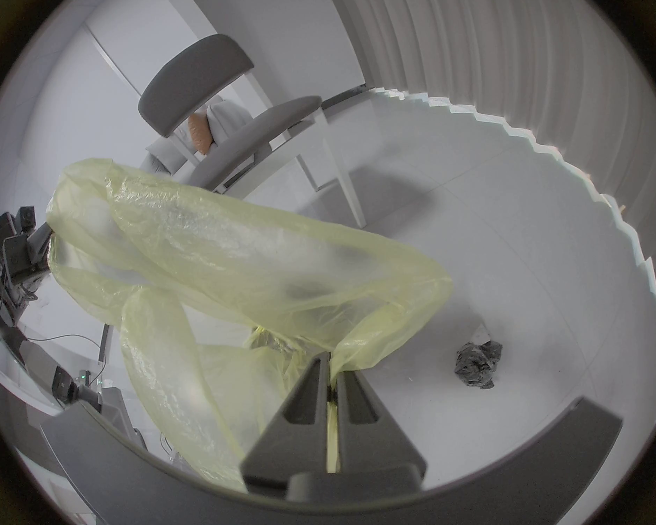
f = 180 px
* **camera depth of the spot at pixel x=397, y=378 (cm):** 39
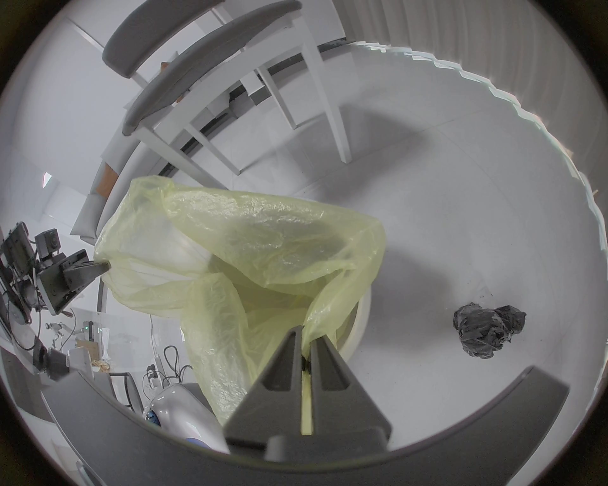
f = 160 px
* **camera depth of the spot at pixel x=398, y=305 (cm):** 31
